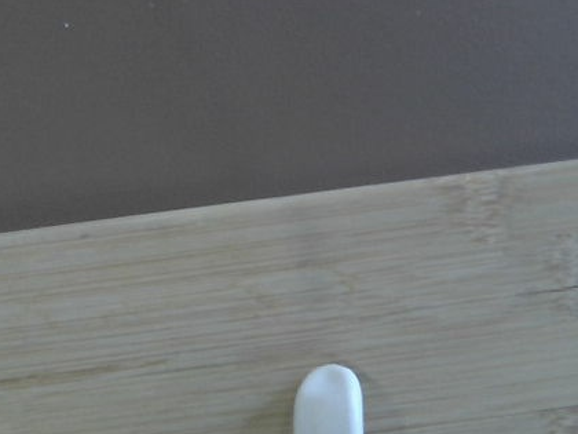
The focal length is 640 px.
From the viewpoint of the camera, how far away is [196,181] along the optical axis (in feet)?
0.598

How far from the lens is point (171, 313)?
0.538ft

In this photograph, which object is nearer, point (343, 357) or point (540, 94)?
point (343, 357)

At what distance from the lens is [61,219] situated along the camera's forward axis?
182mm

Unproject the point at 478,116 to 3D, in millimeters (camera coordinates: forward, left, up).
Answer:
(183, -54, 29)

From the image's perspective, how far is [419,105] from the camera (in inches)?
7.21

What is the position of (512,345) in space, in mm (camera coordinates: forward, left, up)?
(163, -57, -33)

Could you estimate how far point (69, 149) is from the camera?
183mm

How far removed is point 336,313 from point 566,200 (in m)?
0.066

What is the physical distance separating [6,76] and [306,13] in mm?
88

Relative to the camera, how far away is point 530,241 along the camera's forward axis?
16.5 centimetres

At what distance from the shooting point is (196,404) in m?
0.162

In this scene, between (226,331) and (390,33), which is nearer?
(226,331)

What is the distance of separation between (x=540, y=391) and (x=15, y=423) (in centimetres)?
13.3

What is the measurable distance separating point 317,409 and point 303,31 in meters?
0.104

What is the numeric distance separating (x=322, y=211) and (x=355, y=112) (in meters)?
0.035

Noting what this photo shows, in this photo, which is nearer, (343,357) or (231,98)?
(343,357)

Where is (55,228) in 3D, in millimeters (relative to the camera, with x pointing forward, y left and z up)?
(166, 60, -3)

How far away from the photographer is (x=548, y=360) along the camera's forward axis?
0.163 m

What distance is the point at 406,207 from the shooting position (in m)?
0.165

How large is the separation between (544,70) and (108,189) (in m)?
0.129
